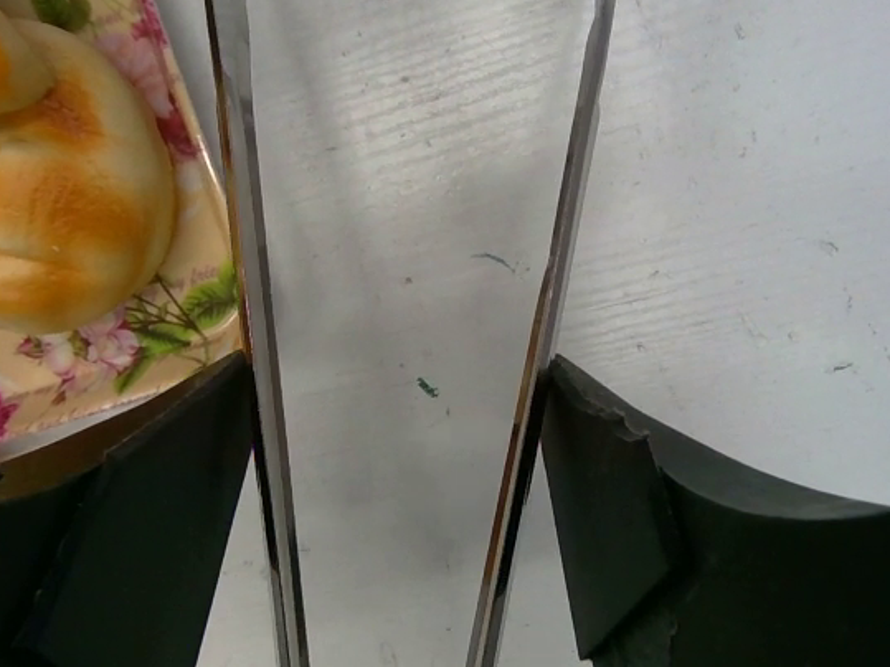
To withdraw sideways from the round roll @ (37, 212), should the gripper move to the left or to the right?
[1] left
[2] right
=> [2]
Does a 7cm forward stroke of the gripper leave the fingertips short of the round roll @ (37, 212)?
[1] Yes
[2] No
=> [2]
